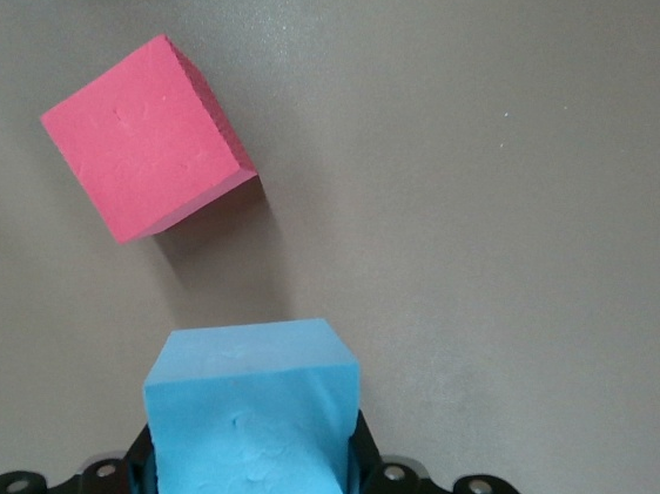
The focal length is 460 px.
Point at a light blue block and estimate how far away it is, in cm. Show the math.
Pixel: (251, 404)
Endpoints: (152, 434), (350, 434)
Size in the image = 350 - 152 = 198 px
True size ≈ 5.7 cm
Depth = focal length × true size / size in the image = 460 × 5.7 / 198 = 13.2 cm
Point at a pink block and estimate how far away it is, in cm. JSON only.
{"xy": [152, 148], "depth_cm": 18.3}
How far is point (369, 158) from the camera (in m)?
0.236
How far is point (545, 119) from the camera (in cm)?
22.8
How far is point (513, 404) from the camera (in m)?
0.257
